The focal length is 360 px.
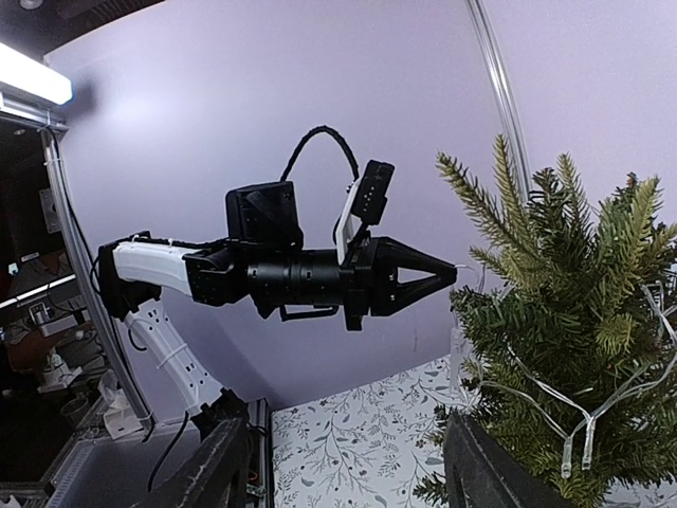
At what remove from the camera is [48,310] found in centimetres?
68.7

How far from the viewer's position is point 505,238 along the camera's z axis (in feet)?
0.582

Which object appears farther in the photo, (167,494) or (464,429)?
(464,429)

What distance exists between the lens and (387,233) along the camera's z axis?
30.37 inches

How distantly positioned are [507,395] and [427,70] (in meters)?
0.729

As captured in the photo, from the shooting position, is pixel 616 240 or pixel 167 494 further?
pixel 616 240

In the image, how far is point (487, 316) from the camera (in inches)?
7.76

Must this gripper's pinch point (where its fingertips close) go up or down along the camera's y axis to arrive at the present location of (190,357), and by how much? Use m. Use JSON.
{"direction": "down", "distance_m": 0.115}

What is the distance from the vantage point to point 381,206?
0.312 m

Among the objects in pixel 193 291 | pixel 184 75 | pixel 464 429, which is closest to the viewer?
pixel 464 429

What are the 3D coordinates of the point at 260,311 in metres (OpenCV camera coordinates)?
(-0.084, 0.063, 0.373)

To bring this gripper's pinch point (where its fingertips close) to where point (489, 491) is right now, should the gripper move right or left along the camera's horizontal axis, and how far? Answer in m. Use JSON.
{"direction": "right", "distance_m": 0.032}

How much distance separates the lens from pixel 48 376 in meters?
0.979

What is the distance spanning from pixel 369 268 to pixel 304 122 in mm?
494

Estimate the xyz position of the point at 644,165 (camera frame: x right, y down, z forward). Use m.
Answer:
(0.522, -0.149, 0.453)

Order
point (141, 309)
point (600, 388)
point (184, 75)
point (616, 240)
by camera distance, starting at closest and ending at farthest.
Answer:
point (616, 240), point (600, 388), point (141, 309), point (184, 75)

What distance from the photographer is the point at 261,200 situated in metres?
0.332

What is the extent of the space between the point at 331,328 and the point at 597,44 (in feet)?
2.595

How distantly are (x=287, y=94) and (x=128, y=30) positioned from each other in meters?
0.401

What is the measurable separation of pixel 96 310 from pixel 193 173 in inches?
14.47

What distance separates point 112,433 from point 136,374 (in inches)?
7.17

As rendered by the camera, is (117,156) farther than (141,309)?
Yes

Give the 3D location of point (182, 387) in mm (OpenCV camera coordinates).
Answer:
(-247, 212, 502)

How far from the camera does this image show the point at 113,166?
63.8cm

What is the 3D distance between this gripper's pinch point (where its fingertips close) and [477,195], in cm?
11.9

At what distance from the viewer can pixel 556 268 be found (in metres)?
0.197

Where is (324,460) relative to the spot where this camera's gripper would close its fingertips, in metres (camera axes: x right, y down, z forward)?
(-0.028, 0.296, 0.443)
